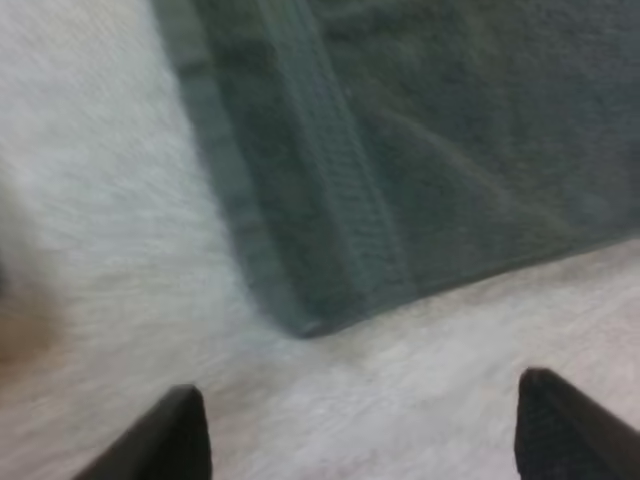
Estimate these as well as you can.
**Question:** Which one is closer to the lens, the surface at (557, 72) or the surface at (584, 418), in this image? Format: JSON
**Answer:** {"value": "surface at (584, 418)"}

**Question:** Next, the distance between the surface at (274, 106) and the surface at (411, 246). Answer in centimeters. Format: JSON
**Answer:** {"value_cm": 8.4}

**Question:** Which lies at a shorter distance from the camera: the surface at (274, 106) or the surface at (568, 115)? Format: JSON
**Answer:** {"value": "surface at (274, 106)"}

**Question:** If I'm looking through this camera, how far away is the surface at (406, 321)? Answer in centimeters. Format: JSON
**Answer:** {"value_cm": 25.5}

